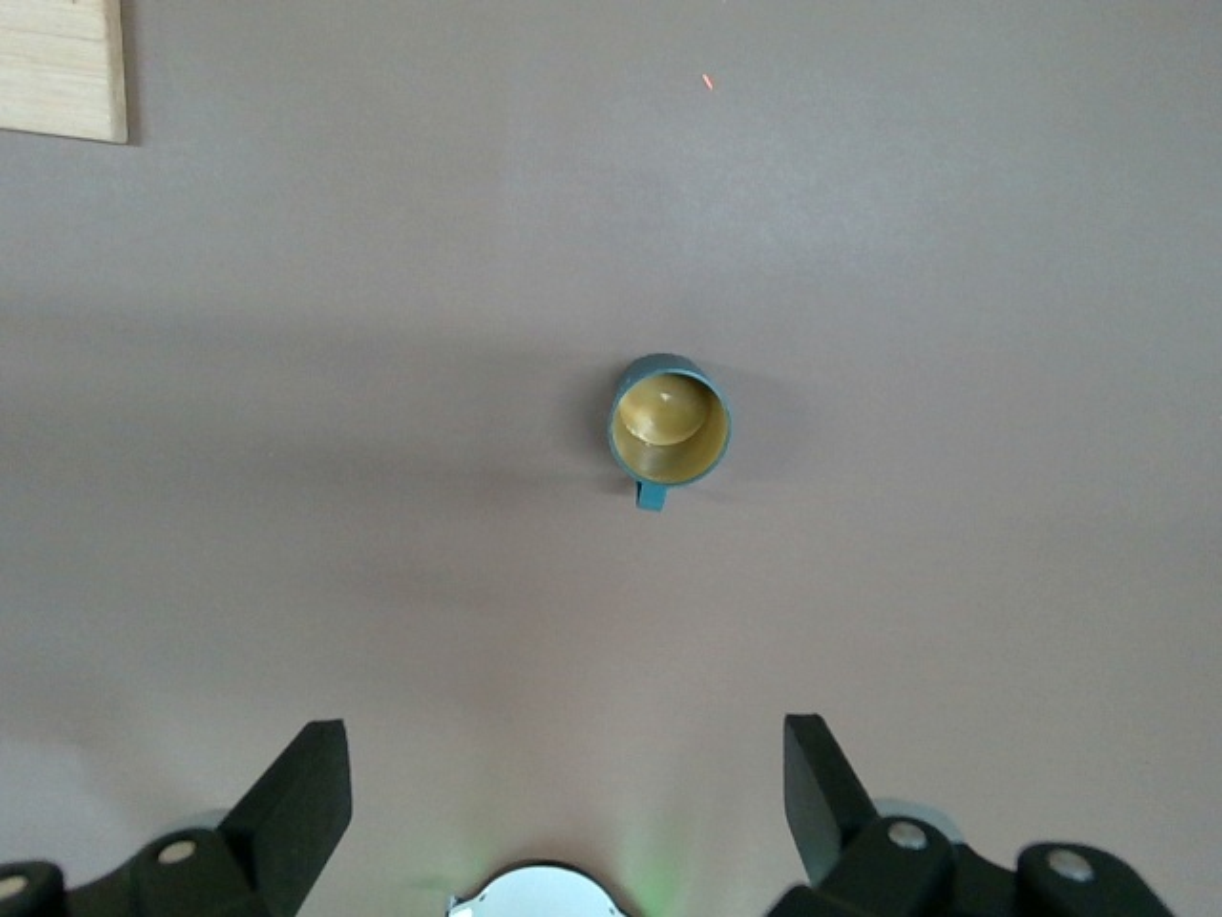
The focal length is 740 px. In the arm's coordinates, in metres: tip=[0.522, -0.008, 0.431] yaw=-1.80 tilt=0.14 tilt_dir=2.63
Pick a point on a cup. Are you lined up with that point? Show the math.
Cup: pixel (669, 425)
Where the gripper would land: (616, 410)
Offset right in the image ≈ 0.041 m
Offset up in the image ≈ -0.017 m
Image right, in the arm's axes = (cos(yaw), sin(yaw)) = (cos(-1.80), sin(-1.80)) = (-0.227, -0.974)
Image up, in the arm's axes = (-sin(yaw), cos(yaw)) = (0.974, -0.227)
Move = offset right · image right + offset up · image up = 0.041 · (-0.227, -0.974) + (-0.017) · (0.974, -0.227) = (-0.026, -0.036) m
Target = tip + move = (0.522, -0.008) + (-0.026, -0.036) = (0.496, -0.044) m
Distance to move = √((-0.026)² + (-0.036)²) = 0.044 m
Lined up (within 0.02 m)? 0.044 ≥ 0.02, so no
